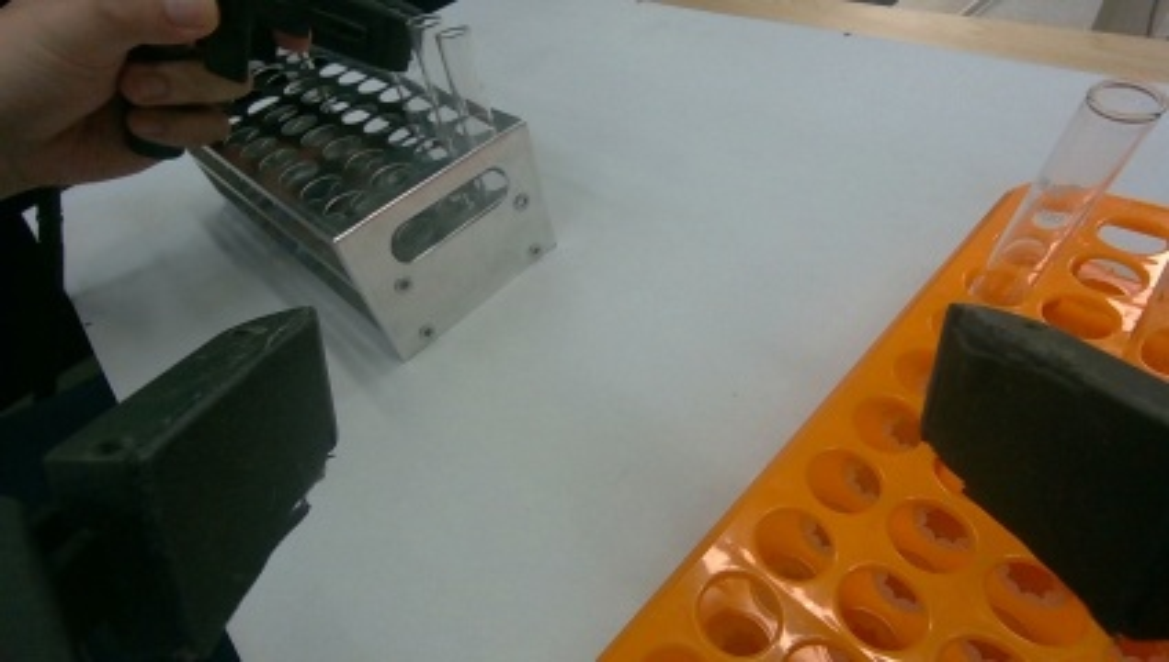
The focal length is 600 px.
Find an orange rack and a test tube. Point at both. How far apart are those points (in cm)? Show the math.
Orange rack: pixel (853, 566), depth ≈ 14.0 cm
Test tube: pixel (1123, 108), depth ≈ 13.4 cm
Offset across the image ≈ 12.0 cm
Depth offset = 14.0 - 13.4 = 0.6 cm
Distance = √(offset across the image² + depth offset²) = √(12.0² + 0.6²) = 12.0 cm
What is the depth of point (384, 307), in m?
0.261
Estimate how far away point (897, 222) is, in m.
0.288
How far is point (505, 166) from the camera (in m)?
0.273
